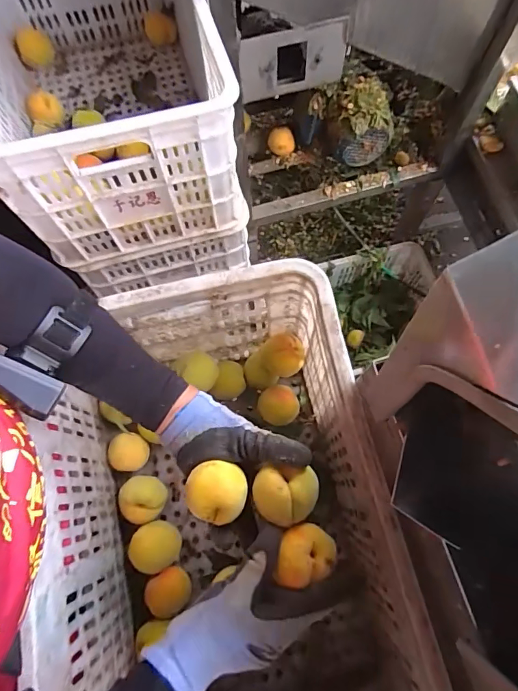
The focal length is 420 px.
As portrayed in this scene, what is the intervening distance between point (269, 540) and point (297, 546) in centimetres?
2.5

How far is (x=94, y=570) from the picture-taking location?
0.497 meters

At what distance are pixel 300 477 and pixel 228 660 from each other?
15.1cm

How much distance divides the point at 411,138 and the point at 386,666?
1.277 metres

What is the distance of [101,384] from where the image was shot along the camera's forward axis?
1.289 feet

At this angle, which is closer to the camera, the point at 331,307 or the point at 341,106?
the point at 331,307

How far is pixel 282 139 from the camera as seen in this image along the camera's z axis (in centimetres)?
117.2

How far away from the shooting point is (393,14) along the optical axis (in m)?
0.737

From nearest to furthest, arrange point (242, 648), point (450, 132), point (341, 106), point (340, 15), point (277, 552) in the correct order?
1. point (242, 648)
2. point (277, 552)
3. point (340, 15)
4. point (341, 106)
5. point (450, 132)

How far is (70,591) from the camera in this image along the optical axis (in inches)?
17.26

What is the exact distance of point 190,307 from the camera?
0.513 meters

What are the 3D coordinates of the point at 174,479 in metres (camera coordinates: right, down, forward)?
(-0.131, 0.210, 0.667)

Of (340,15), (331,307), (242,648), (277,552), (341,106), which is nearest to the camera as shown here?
(242,648)

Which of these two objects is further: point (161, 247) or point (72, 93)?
point (72, 93)

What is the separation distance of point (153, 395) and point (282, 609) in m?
0.217

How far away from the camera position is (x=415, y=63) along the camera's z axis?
0.853 meters

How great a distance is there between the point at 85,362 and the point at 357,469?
0.280 meters

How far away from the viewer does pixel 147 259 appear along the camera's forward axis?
2.738 ft

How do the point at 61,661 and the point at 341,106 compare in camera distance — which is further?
the point at 341,106

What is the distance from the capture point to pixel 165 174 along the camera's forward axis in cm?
64.5

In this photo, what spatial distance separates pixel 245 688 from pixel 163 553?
21.3cm

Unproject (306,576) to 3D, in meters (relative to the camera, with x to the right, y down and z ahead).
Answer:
(0.041, 0.199, 0.359)

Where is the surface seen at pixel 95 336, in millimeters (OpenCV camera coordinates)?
(-143, -8, 384)
